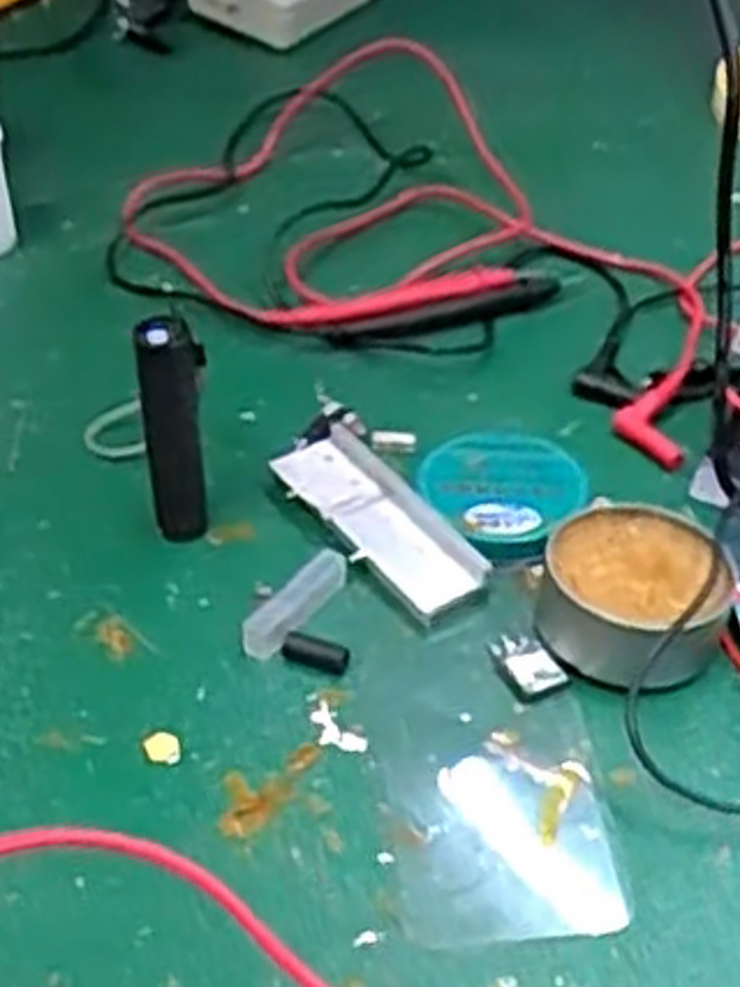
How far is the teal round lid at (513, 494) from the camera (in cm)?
54.0
